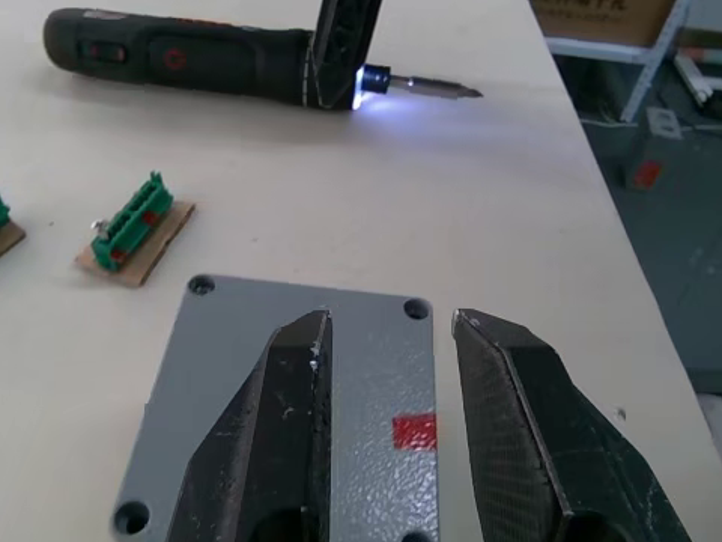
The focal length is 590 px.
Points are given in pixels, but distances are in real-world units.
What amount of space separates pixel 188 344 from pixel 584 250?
196mm

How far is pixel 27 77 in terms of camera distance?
1.048 ft

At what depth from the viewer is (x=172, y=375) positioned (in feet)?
0.489

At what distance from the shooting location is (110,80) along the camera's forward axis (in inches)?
12.51

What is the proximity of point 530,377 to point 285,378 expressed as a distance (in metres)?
0.030

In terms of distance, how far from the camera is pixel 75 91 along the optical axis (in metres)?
0.315

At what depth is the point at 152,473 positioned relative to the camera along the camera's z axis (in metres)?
0.132

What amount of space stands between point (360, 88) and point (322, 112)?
24 mm

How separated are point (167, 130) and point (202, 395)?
0.639 ft

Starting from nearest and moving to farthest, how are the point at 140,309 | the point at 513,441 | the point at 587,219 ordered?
the point at 513,441, the point at 140,309, the point at 587,219

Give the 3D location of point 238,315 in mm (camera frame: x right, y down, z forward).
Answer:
(-34, 12, 163)

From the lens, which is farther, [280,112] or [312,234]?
[280,112]

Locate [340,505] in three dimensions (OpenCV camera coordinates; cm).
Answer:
(-0.5, 5.2, 13.1)

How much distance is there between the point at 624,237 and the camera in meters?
0.289

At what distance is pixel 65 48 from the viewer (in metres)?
0.302

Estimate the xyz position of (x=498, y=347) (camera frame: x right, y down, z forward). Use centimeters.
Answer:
(1.8, 1.0, 8.0)

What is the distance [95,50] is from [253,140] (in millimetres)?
95

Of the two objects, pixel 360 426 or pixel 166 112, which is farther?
pixel 166 112

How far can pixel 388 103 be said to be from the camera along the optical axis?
33.9 cm

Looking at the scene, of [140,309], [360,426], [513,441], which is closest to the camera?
[513,441]

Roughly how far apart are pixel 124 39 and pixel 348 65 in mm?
115

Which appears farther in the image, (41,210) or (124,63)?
(124,63)

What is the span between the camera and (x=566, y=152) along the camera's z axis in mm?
328
